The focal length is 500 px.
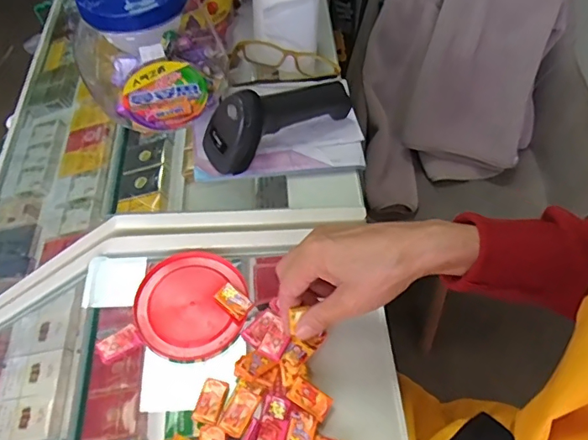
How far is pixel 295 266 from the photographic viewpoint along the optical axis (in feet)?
1.207

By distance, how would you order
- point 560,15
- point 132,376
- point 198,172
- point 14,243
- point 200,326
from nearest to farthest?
point 200,326 < point 198,172 < point 132,376 < point 14,243 < point 560,15

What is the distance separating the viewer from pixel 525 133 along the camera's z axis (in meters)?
1.071

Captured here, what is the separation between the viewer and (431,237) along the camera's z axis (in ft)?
1.118

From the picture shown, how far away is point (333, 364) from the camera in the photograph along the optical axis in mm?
434

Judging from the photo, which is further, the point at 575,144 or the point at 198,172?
the point at 575,144

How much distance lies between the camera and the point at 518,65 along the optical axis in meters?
1.006

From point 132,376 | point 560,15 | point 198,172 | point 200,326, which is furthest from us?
point 560,15

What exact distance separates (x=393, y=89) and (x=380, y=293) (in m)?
0.789

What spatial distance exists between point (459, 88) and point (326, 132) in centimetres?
58.0

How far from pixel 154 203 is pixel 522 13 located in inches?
31.03

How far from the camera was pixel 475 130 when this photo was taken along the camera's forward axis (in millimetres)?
1070

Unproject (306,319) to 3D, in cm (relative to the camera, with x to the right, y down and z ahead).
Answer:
(0.9, 7.7, 38.3)

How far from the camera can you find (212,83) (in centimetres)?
56.0

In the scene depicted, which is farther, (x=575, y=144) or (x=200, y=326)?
(x=575, y=144)

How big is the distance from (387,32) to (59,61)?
2.219 feet

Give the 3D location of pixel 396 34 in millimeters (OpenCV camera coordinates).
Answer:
(210, -384, 1025)

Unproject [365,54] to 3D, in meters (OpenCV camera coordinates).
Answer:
(0.150, -0.346, 1.036)

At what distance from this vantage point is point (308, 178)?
557 millimetres

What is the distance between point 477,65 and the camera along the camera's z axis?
1.020 meters

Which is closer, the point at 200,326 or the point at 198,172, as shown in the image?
the point at 200,326

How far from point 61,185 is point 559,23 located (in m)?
0.975

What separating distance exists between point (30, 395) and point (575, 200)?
104.2 cm
